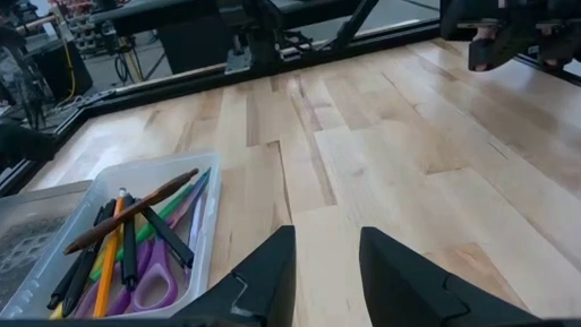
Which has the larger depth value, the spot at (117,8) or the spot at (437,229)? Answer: It's the spot at (117,8).
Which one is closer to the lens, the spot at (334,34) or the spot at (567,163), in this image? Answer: I'd say the spot at (567,163).
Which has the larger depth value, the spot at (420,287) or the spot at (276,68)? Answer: I'd go with the spot at (276,68).
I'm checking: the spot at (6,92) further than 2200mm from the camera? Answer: Yes
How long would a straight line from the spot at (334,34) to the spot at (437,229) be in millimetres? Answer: Somewhere around 585mm.
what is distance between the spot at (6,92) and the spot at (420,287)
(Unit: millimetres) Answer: The distance is about 4224mm.
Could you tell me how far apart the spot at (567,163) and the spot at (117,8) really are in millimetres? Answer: It's about 1090mm.
